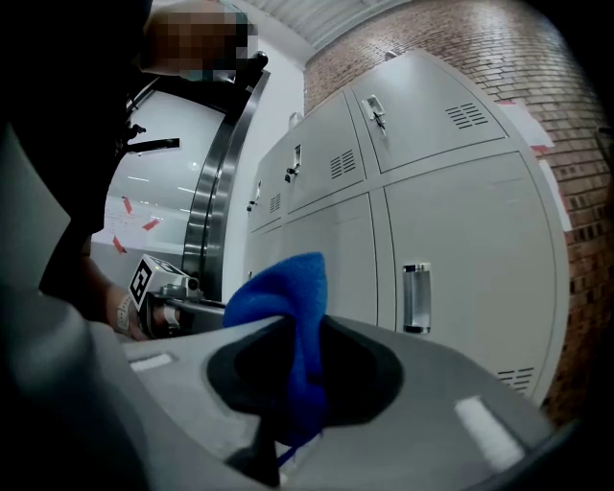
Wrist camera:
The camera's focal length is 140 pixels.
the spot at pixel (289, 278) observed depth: 0.11 meters
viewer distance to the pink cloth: not in view
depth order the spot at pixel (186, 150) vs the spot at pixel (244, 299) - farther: the spot at pixel (186, 150)
